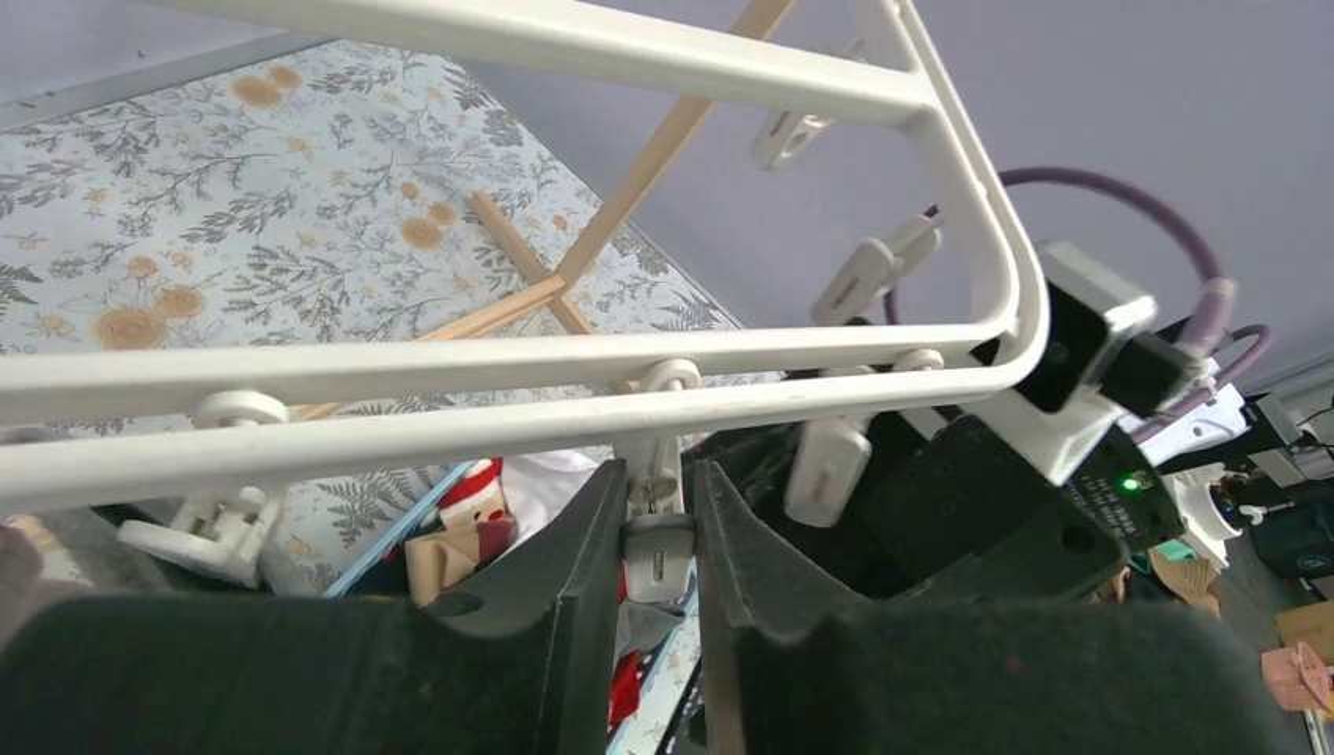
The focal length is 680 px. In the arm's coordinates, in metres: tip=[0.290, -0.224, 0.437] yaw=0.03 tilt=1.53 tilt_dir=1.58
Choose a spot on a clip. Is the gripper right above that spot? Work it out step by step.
Clip: pixel (658, 554)
Spot straight below the gripper: (660, 469)
Error right in the image ≈ -0.004 m
Error up in the image ≈ -0.023 m
Image right, in the arm's axes = (cos(yaw), sin(yaw)) = (cos(0.03), sin(0.03)) = (1.000, 0.030)
Image up, in the arm's axes = (-sin(yaw), cos(yaw)) = (-0.030, 1.000)
Move = error right * image right + error up * image up = -0.004 * (1.000, 0.030) + (-0.023) * (-0.030, 1.000) = (-0.003, -0.023) m
New position = tip + move = (0.290, -0.224) + (-0.003, -0.023) = (0.287, -0.247) m
Length of the move = sqrt((-0.003)^2 + (-0.023)^2) = 0.023 m
Lined up (within 0.02 m)? 0.023 >= 0.02, so no
